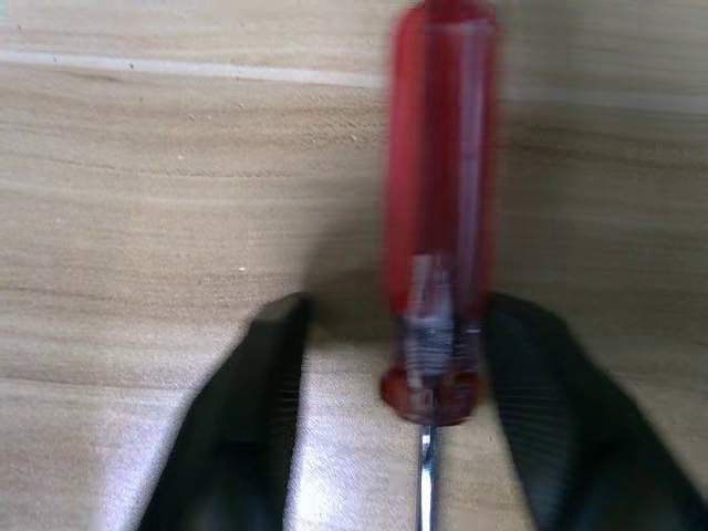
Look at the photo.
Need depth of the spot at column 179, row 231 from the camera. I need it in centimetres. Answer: About 10.3 cm
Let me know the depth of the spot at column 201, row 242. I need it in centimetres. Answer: About 10.3 cm
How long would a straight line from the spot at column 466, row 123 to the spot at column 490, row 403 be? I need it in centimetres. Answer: About 6.3 cm
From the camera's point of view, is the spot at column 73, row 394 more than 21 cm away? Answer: No
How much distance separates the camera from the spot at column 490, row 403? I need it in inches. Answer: About 4.0 in
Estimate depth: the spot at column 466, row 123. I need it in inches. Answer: About 3.4 in
